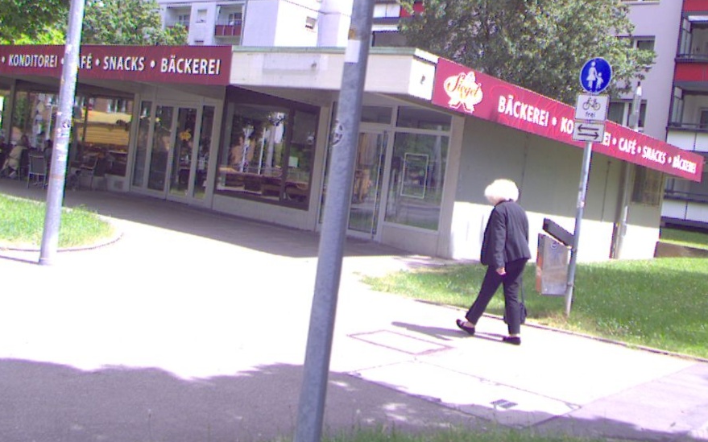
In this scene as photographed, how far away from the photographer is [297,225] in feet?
59.3

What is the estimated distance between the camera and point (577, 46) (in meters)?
26.5

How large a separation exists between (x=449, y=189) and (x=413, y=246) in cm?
140

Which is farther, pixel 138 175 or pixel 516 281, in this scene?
pixel 138 175

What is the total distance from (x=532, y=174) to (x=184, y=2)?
6414cm

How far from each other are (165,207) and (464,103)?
9285 millimetres

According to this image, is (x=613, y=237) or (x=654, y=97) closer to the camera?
(x=613, y=237)

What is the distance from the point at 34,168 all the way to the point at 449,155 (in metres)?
12.3

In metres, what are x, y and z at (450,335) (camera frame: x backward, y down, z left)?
(-8.02, 1.11, -0.98)

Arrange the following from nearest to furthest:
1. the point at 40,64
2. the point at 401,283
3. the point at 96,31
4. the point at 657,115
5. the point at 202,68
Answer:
the point at 401,283
the point at 202,68
the point at 40,64
the point at 657,115
the point at 96,31

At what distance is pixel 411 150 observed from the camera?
18.7 metres

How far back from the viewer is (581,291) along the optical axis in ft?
38.9

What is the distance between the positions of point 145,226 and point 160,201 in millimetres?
5720

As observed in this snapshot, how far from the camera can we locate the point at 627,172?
20675mm

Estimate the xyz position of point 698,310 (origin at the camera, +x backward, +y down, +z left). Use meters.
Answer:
(-11.26, 1.26, -5.01)

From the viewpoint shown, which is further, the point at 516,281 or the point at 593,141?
the point at 593,141

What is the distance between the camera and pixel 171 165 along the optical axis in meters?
21.1

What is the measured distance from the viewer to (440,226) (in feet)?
50.5

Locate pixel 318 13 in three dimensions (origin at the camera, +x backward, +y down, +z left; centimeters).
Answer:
(-7001, -1765, 304)

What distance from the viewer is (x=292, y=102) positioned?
722 inches

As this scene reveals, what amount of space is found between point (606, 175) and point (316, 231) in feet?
25.6

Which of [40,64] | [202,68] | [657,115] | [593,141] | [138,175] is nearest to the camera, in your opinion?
[593,141]

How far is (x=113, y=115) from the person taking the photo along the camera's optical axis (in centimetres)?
3570
